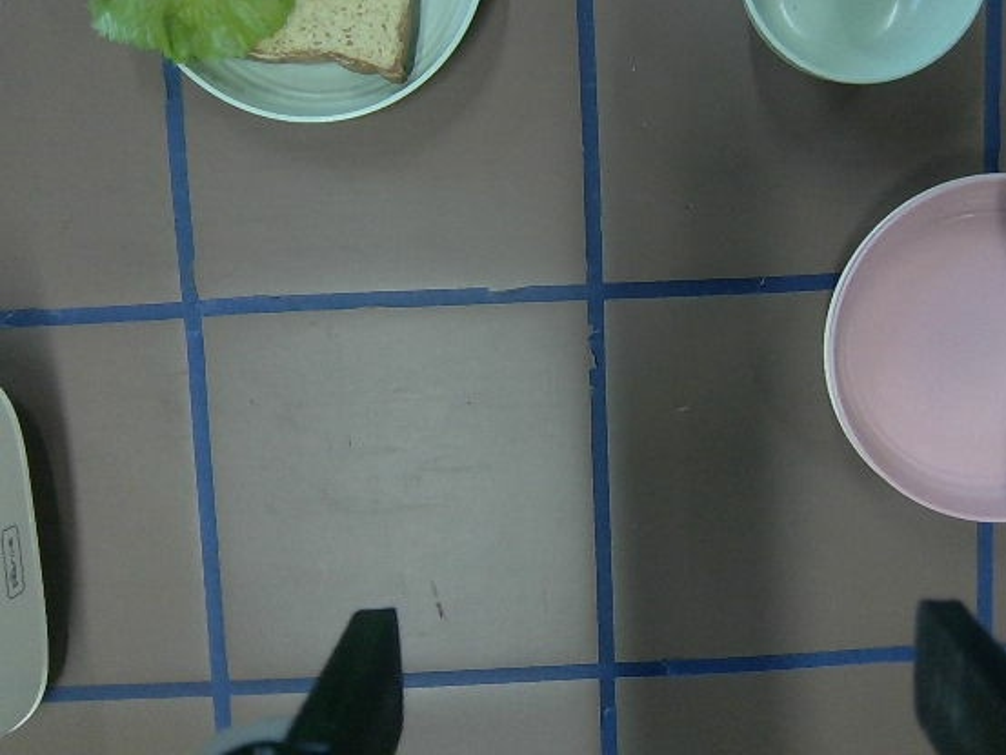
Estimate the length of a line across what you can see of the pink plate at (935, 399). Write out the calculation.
Physical size ≈ 19.6 cm
Edges: (926, 192), (983, 520)
Apparent size = √((983 − 926)² + (520 − 192)²) = 333 px
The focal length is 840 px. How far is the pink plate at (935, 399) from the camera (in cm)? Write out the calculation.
Distance = focal length × physical size ÷ apparent size = 840 × 19.6 ÷ 333 = 49.4 cm
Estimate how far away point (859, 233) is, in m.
0.51
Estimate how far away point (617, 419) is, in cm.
51.6
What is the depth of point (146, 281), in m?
0.50
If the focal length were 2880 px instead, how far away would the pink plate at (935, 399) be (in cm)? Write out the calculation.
Distance = focal length × physical size ÷ apparent size = 2880 × 19.6 ÷ 333 = 169.5 cm
